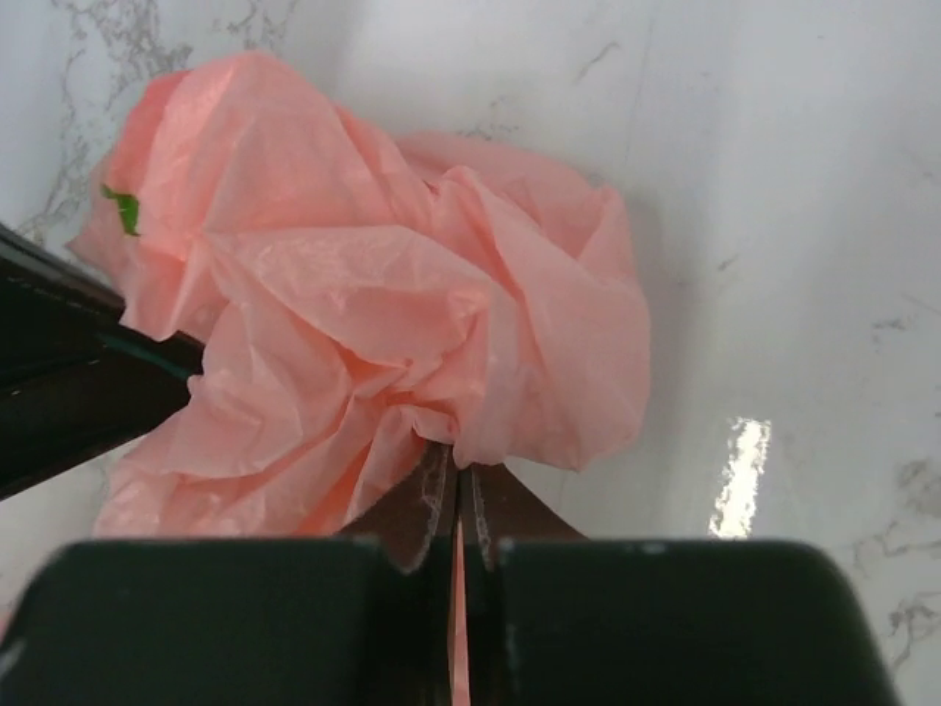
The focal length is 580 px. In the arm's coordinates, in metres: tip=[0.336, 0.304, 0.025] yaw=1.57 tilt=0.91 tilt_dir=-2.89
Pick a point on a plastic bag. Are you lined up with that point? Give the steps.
Plastic bag: pixel (387, 293)
Where the gripper would land if lowered straight down: (474, 429)
Offset right in the picture ≈ -0.003 m
Offset up in the picture ≈ 0.032 m
Picture right, in the arm's axes = (cos(yaw), sin(yaw)) = (cos(1.57), sin(1.57)) = (0.001, 1.000)
Picture up, in the arm's axes = (-sin(yaw), cos(yaw)) = (-1.000, 0.001)
Move = offset right × picture right + offset up × picture up = -0.003 × (0.001, 1.000) + 0.032 × (-1.000, 0.001) = (-0.032, -0.003) m
New position = tip + move = (0.336, 0.304) + (-0.032, -0.003) = (0.304, 0.301) m
Distance to move = √((-0.032)² + (-0.003)²) = 0.032 m
Lined up (within 0.02 m)? 0.032 ≥ 0.02, so no
